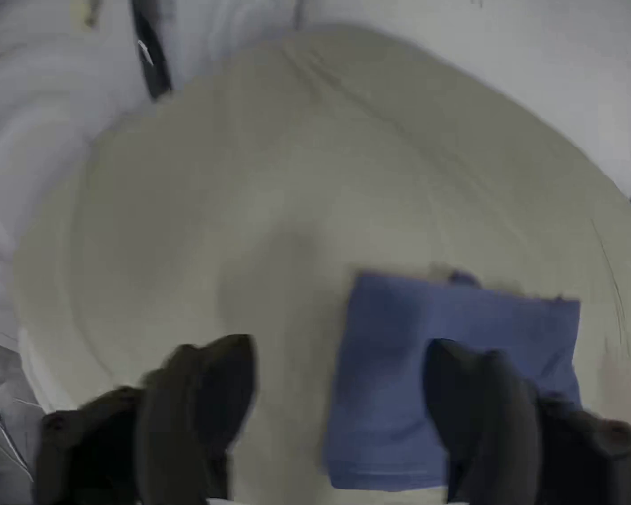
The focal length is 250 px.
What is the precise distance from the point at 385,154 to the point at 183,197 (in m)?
0.24

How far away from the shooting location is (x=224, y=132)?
0.28m

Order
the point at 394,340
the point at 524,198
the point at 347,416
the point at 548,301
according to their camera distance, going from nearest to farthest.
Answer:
the point at 347,416
the point at 394,340
the point at 548,301
the point at 524,198

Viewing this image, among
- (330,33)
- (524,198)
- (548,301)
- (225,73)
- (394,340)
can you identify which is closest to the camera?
(394,340)

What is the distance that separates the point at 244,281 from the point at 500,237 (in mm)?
289

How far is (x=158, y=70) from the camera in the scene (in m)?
0.40

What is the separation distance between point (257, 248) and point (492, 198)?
30.9 cm

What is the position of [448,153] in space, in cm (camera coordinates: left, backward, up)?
(-19.5, -31.9, 14.5)

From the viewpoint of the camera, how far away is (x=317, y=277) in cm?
20.8

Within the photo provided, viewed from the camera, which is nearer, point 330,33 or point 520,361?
point 520,361

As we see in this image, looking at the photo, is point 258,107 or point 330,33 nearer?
point 258,107

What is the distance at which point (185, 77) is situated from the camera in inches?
17.35

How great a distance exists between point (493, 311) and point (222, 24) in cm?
74.5

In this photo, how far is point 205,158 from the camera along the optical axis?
26.0 centimetres

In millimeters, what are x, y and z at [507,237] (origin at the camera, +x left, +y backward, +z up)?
(-238, -253, 15)

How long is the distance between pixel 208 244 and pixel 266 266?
0.06 metres

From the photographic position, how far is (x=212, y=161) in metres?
0.26

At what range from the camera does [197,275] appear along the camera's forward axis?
0.648ft

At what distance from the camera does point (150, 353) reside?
0.535 feet

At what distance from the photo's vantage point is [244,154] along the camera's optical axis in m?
0.27

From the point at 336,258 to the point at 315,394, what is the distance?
11.3 cm

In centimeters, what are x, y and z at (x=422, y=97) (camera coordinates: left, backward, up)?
(-21.0, -41.1, 31.1)

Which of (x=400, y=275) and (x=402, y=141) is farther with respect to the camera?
(x=402, y=141)
